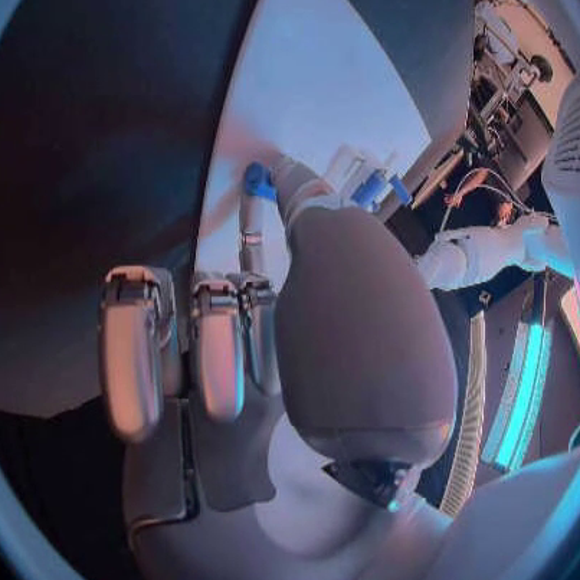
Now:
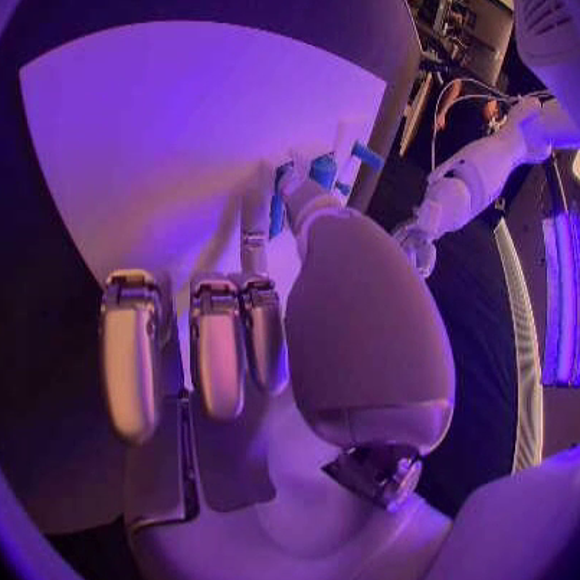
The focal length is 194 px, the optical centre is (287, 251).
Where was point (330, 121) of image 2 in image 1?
[391, 143]
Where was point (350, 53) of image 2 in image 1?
[423, 103]
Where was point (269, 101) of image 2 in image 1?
[373, 103]
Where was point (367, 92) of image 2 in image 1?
[419, 138]
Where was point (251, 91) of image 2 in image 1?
[369, 88]
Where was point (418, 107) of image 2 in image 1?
[441, 174]
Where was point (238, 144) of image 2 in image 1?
[345, 117]
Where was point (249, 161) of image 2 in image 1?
[343, 135]
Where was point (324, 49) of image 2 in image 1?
[412, 90]
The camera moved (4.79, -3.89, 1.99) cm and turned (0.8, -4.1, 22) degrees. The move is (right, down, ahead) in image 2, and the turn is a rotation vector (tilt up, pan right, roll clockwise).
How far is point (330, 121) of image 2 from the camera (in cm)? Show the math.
Same point in image 1: (391, 143)
Lens distortion: too large to triangulate
Depth ≈ 17.4 cm
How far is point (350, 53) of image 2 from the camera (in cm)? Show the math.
Same point in image 1: (423, 103)
Lens distortion: too large to triangulate
Depth ≈ 14.4 cm
